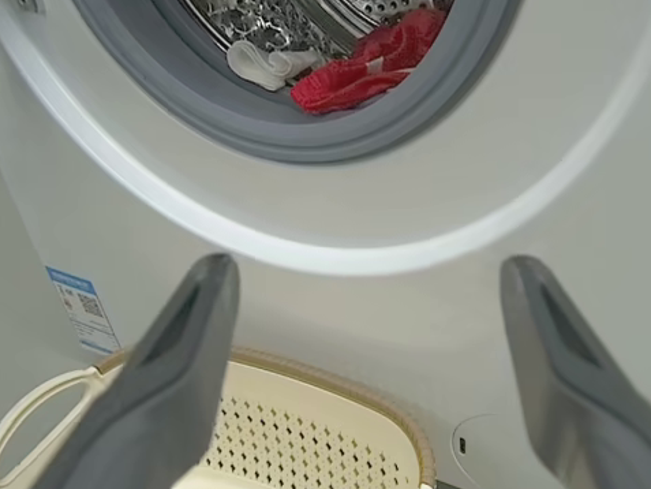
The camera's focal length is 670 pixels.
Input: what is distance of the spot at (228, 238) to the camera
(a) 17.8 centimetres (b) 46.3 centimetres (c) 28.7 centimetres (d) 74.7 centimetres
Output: b
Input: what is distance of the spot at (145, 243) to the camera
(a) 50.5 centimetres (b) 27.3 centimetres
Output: a
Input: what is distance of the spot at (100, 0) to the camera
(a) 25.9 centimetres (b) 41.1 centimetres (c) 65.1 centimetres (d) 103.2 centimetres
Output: b
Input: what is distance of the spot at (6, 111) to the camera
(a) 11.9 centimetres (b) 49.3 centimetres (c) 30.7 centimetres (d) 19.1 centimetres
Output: b
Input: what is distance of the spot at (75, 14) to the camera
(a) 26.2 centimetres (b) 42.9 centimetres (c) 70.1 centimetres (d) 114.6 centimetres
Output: b
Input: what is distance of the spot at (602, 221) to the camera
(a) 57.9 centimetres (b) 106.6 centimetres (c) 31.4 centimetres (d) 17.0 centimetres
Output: c
